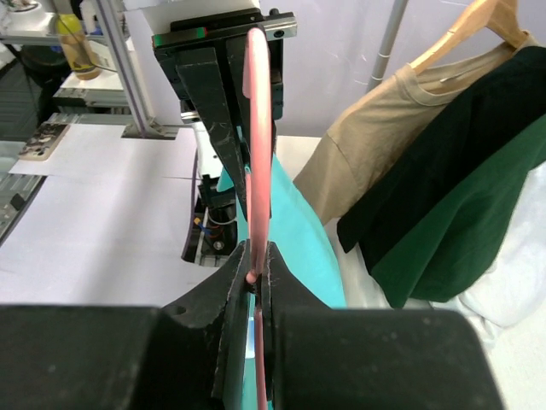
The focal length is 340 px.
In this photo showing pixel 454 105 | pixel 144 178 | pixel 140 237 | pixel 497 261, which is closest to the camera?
pixel 454 105

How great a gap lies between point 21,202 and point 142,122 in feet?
1.094

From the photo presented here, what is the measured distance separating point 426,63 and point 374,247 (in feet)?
0.991

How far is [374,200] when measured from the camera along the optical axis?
1.730 feet

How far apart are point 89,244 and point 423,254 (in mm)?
623

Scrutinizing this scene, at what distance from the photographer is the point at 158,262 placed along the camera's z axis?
65.5 cm

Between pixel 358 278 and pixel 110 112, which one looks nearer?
pixel 358 278

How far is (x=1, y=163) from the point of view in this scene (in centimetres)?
83.4

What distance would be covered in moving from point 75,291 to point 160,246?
171 mm

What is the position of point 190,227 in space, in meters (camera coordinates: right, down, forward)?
(-0.173, 0.037, 0.701)

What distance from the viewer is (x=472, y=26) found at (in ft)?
1.437

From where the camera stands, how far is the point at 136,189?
77.8 centimetres

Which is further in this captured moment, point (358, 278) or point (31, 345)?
point (358, 278)

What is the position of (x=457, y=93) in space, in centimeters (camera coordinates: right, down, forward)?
(28.2, -17.8, 50.7)

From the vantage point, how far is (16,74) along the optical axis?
57.91 inches

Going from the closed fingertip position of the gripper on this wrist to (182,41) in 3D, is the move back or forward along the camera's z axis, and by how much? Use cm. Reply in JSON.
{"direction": "forward", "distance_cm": 2.7}

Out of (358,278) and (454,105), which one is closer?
(454,105)

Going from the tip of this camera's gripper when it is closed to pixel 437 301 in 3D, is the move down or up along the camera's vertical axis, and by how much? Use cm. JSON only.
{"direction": "down", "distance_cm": 13.0}

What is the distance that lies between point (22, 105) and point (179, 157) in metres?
0.990

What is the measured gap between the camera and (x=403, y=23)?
0.696m

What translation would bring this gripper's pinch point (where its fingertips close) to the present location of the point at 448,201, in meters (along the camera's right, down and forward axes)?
(0.221, -0.028, 0.257)

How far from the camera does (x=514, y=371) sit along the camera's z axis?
1.744ft

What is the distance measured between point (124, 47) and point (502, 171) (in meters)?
0.747

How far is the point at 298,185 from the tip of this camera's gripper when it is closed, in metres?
0.467

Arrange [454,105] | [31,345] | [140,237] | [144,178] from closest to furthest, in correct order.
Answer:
[31,345] < [454,105] < [140,237] < [144,178]

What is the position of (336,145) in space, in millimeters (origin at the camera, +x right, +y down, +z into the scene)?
(95, -97, 505)

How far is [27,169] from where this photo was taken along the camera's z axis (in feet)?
2.659
